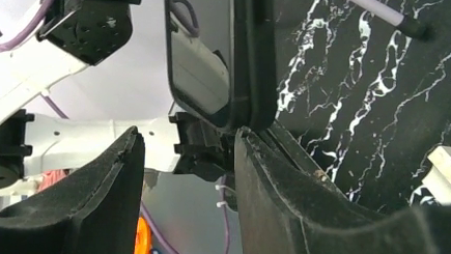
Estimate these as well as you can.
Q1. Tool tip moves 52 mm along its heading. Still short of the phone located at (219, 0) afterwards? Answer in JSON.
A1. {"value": false}

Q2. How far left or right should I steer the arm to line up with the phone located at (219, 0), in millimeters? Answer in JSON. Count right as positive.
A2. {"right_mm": 11}

